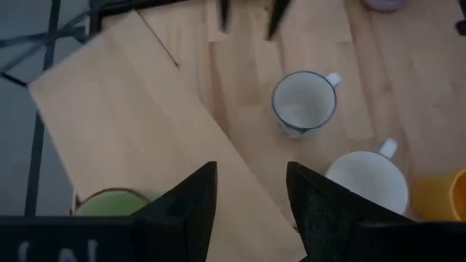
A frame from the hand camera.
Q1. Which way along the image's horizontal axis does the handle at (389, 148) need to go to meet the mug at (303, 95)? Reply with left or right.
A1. left

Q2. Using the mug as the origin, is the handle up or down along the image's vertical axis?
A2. down

